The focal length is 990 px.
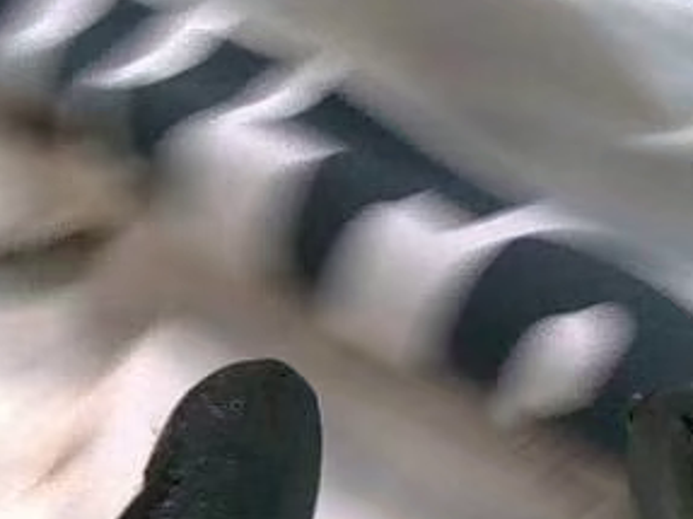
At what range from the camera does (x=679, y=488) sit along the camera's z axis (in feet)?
0.28

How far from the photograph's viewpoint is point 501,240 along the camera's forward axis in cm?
20.5

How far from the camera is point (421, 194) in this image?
0.22m

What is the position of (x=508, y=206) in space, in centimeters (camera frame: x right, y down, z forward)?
(3.5, -1.1, 21.5)

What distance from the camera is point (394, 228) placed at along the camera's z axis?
21.8cm

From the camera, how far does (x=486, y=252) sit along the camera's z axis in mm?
205

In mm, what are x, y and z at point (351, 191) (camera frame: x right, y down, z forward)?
(1, -15, 227)

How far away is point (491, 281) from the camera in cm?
20.1

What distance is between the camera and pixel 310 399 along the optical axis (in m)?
0.10

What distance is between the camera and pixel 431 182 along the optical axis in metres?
0.22

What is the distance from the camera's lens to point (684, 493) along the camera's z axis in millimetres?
83
